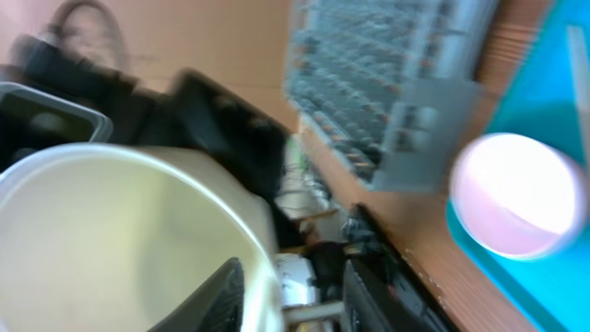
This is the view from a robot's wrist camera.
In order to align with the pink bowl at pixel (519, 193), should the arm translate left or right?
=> Right
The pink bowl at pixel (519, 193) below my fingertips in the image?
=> No
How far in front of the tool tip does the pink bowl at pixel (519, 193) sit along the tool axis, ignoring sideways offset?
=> Approximately 20.5 cm
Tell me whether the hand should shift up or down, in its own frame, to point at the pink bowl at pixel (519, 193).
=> Down
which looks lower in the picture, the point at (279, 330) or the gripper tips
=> The point at (279, 330)
